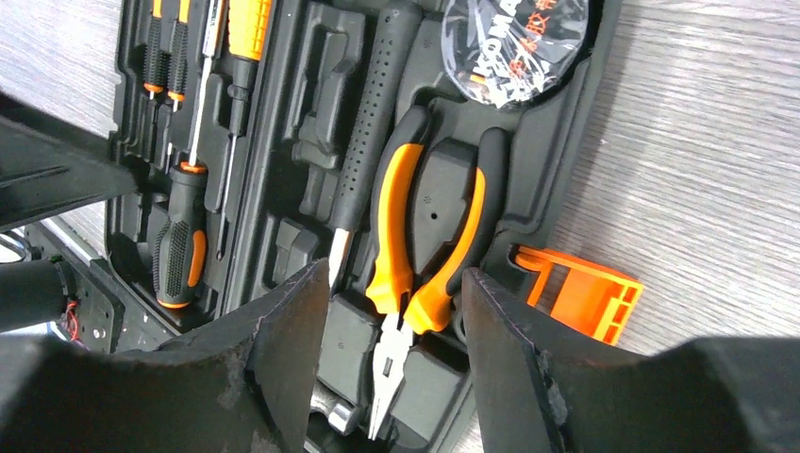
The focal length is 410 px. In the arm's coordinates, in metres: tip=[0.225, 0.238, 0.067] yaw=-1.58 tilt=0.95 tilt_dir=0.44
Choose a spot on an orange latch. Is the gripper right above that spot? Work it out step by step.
Orange latch: pixel (598, 296)
Where the gripper would land: (429, 264)
Offset right in the picture ≈ 0.063 m
Offset up in the picture ≈ -0.010 m
Picture right, in the arm's axes = (cos(yaw), sin(yaw)) = (cos(-1.58), sin(-1.58)) = (-0.009, -1.000)
Picture up, in the arm's axes = (-sin(yaw), cos(yaw)) = (1.000, -0.009)
Move = offset right × picture right + offset up × picture up = 0.063 × (-0.009, -1.000) + (-0.010) × (1.000, -0.009) = (-0.011, -0.063) m
Goal = tip + move = (0.225, 0.238) + (-0.011, -0.063) = (0.214, 0.175) m
Length of the move = √((-0.011)² + (-0.063)²) = 0.064 m
Lined up (within 0.02 m)? 0.064 ≥ 0.02, so no
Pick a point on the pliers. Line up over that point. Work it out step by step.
Pliers: pixel (425, 316)
Where the gripper would land: (429, 264)
Offset right in the picture ≈ 0.000 m
Offset up in the picture ≈ -0.022 m
Picture right, in the arm's axes = (cos(yaw), sin(yaw)) = (cos(-1.58), sin(-1.58)) = (-0.009, -1.000)
Picture up, in the arm's axes = (-sin(yaw), cos(yaw)) = (1.000, -0.009)
Move = offset right × picture right + offset up × picture up = 0.000 × (-0.009, -1.000) + (-0.022) × (1.000, -0.009) = (-0.022, 0.000) m
Goal = tip + move = (0.225, 0.238) + (-0.022, 0.000) = (0.203, 0.238) m
Length of the move = √((-0.022)² + 0.000²) = 0.022 m
Lined up before the move (within 0.02 m)? 0.022 ≥ 0.02, so no
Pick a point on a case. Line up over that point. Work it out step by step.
Case: pixel (309, 92)
Where the gripper would land: (429, 264)
Offset right in the picture ≈ -0.069 m
Offset up in the picture ≈ 0.081 m
Picture right, in the arm's axes = (cos(yaw), sin(yaw)) = (cos(-1.58), sin(-1.58)) = (-0.009, -1.000)
Picture up, in the arm's axes = (-sin(yaw), cos(yaw)) = (1.000, -0.009)
Move = offset right × picture right + offset up × picture up = -0.069 × (-0.009, -1.000) + 0.081 × (1.000, -0.009) = (0.082, 0.068) m
Goal = tip + move = (0.225, 0.238) + (0.082, 0.068) = (0.307, 0.306) m
Length of the move = √(0.082² + 0.068²) = 0.107 m
Lined up before the move (within 0.02 m)? 0.107 ≥ 0.02, so no
